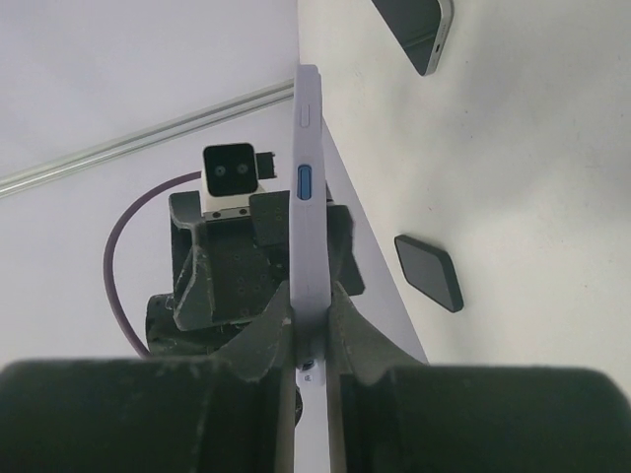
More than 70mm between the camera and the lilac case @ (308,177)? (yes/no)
Yes.
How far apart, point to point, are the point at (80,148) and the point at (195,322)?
722mm.
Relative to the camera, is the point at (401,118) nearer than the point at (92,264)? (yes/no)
Yes.
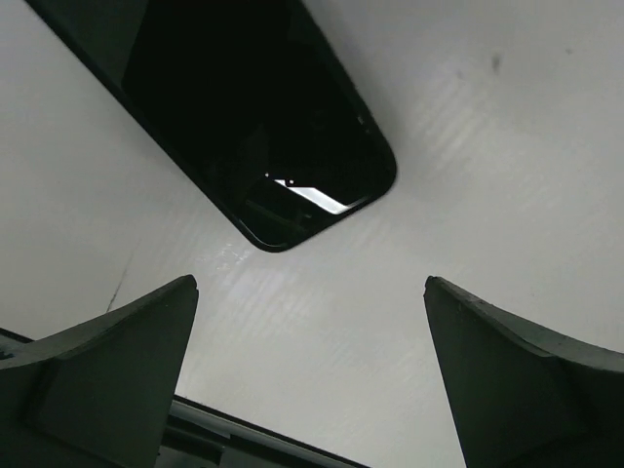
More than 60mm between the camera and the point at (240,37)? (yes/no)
Yes.
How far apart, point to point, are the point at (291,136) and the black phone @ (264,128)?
11mm.
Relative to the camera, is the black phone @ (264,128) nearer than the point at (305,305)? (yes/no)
Yes.
